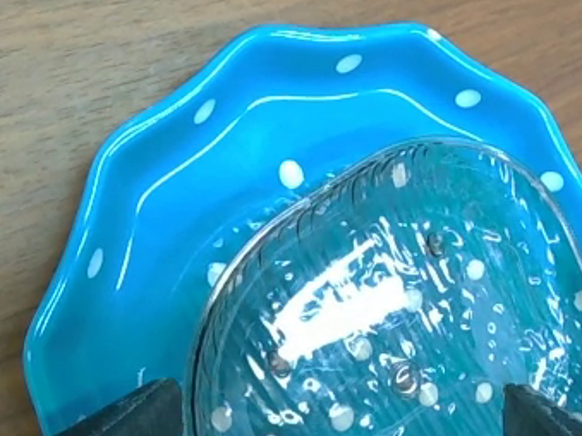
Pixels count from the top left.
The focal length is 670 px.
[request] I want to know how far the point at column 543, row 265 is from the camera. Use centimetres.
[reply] 22.5
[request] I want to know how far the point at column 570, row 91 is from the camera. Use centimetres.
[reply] 26.0
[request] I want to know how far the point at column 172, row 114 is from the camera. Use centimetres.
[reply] 17.4
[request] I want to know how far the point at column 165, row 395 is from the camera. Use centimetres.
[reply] 13.7
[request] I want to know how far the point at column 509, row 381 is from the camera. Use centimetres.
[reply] 22.3
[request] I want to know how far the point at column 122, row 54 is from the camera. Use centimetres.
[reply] 19.5
